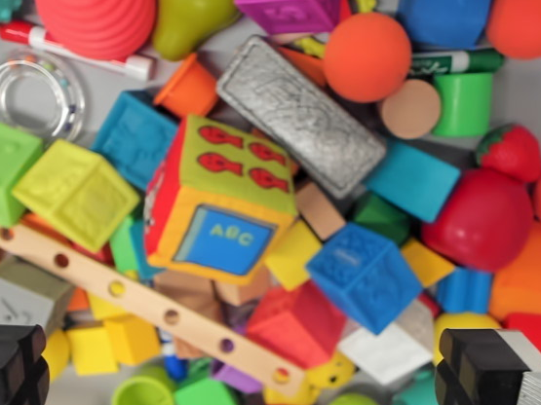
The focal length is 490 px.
Prompt: distance from camera to the grey brick at <300, 116>? Round it.
Response: 14 inches

Prompt: Give the depth of the ABC cube at <221, 199> relative to the camera. Round it.
Response: 11 inches

Prompt: Tell me how far into the scene the holed strip at <145, 302> sits, measured from the camera. Round it.
Response: 16 inches

Prompt: Is the gap between the camera and the point at <29, 40> smaller than 12 inches? Answer yes or no.
Response: no

Prompt: Could you estimate how far the point at <236, 104> is from the camera? Round it.
Response: 14 inches

